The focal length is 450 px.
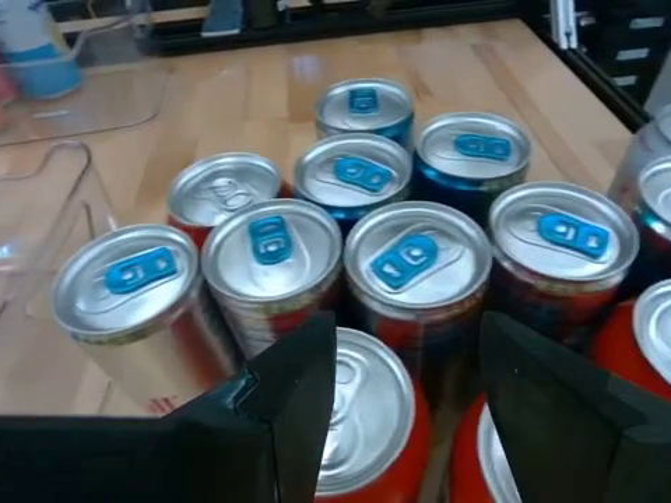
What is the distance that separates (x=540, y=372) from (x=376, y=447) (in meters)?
0.068

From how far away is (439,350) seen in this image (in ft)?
0.536

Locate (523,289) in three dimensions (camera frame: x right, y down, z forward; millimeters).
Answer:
(69, 14, 162)

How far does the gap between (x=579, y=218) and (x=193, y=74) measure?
51.5cm

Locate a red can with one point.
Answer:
[371, 411]

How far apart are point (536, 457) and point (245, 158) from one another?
18.7 centimetres

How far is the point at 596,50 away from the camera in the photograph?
2.130 feet

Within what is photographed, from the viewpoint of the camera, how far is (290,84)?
52.8cm

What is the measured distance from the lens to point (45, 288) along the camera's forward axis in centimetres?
34.3

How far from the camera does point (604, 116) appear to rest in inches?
17.18

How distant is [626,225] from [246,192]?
0.517ft

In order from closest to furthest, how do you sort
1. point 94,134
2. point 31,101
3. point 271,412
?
point 271,412 < point 94,134 < point 31,101

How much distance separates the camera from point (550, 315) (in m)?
0.166

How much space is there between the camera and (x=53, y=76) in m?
0.519

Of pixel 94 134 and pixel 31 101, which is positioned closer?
pixel 94 134

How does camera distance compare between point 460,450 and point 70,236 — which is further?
point 70,236

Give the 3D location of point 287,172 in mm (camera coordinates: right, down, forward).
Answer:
(-43, -72, 415)

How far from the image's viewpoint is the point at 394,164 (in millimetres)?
195
